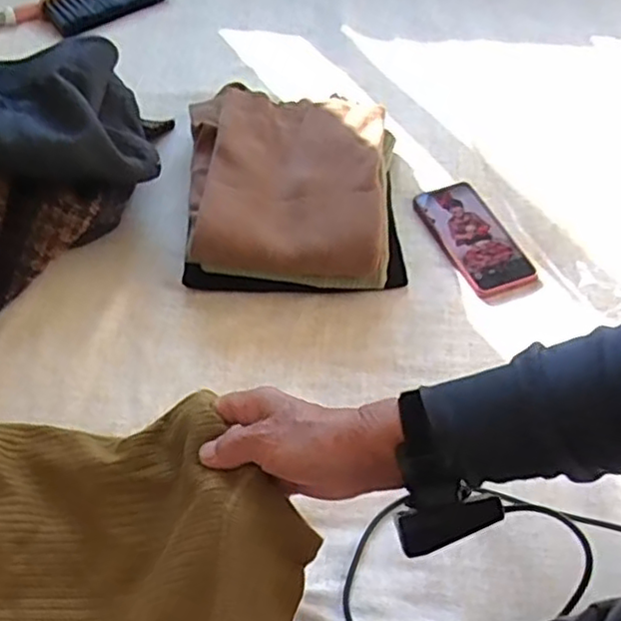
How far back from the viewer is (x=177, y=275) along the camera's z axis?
733mm

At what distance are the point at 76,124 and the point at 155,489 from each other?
406 mm

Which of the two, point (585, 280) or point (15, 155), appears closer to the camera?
point (15, 155)

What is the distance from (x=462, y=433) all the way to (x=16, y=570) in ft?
1.17

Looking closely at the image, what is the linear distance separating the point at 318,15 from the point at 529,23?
1.059 feet

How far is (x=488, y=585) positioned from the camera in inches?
21.62

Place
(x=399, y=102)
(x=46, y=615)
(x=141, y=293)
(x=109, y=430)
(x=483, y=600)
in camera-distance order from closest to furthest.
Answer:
(x=46, y=615)
(x=483, y=600)
(x=109, y=430)
(x=141, y=293)
(x=399, y=102)

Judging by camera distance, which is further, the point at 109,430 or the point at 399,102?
the point at 399,102

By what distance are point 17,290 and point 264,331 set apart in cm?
26.2

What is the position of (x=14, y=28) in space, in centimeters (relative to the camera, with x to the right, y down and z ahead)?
(-44.7, -42.5, 100.0)

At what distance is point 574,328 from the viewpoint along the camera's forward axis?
0.71m

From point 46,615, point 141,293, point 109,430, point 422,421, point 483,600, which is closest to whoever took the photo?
point 422,421

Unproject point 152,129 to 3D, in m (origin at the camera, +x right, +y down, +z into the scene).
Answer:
(-0.208, -0.236, 0.874)

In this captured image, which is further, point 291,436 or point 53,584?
point 53,584

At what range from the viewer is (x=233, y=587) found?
432 millimetres

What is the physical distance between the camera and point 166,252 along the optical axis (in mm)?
756

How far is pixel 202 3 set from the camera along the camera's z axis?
105.7 cm

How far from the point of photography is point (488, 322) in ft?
2.38

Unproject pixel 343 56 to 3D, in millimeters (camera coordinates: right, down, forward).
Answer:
(49, -386, 1045)

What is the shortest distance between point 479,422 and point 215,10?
0.87 meters

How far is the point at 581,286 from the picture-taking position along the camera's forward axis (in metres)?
0.74

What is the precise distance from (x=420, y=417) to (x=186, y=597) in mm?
202

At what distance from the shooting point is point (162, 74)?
0.96m
